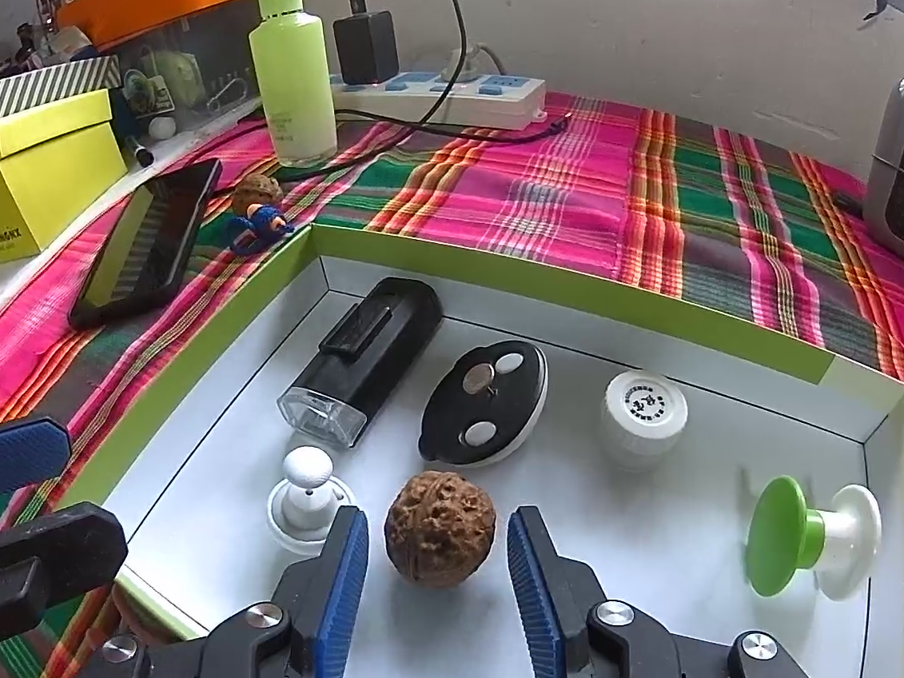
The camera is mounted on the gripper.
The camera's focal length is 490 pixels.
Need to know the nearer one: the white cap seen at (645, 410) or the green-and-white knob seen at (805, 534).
The green-and-white knob, by the look of it.
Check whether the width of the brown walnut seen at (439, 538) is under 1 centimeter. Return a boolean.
False
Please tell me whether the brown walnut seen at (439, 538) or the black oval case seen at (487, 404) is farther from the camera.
It would be the black oval case.
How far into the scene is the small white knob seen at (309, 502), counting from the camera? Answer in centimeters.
Its depth is about 12.5 centimeters.
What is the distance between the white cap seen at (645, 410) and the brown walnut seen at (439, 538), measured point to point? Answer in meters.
That's roughly 0.071 meters.
